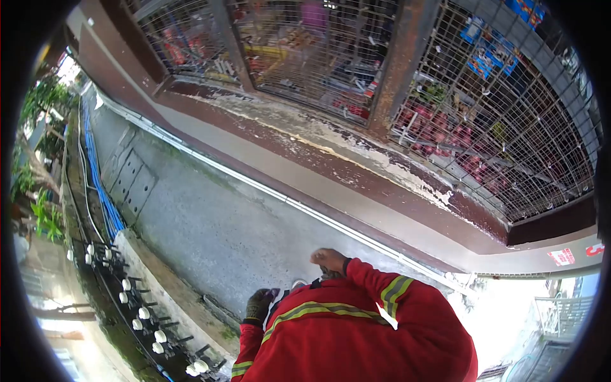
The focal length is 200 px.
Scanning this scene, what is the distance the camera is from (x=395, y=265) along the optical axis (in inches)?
48.91

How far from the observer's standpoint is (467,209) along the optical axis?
406mm

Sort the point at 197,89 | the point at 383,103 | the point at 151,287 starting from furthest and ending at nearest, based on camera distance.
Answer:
the point at 151,287 > the point at 197,89 > the point at 383,103

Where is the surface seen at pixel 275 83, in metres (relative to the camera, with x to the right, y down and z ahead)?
(-0.098, -0.303, 0.467)

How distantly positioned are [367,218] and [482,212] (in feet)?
2.10

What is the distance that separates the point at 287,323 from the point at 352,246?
1033 mm

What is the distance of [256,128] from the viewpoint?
56.1 centimetres

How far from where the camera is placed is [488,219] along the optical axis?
39.3 centimetres

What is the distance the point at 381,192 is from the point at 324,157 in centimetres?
19.2

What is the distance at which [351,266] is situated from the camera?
0.52 metres

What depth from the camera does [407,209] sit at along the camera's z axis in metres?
0.54

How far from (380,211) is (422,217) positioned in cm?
43.1

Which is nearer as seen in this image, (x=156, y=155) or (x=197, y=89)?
(x=197, y=89)

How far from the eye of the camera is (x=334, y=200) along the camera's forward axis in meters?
1.03

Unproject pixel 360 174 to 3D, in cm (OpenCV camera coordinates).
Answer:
(12.9, -5.4, 51.3)

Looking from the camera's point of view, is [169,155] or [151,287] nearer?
[151,287]

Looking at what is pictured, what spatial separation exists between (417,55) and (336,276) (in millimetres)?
625

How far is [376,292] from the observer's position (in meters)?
0.44

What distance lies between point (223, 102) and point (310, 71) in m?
0.33

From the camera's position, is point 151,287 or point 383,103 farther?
point 151,287

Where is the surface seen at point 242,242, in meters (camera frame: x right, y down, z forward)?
(-0.553, 0.380, 1.461)

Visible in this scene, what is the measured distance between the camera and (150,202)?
5.325 feet

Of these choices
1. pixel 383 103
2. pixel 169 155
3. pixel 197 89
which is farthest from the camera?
pixel 169 155
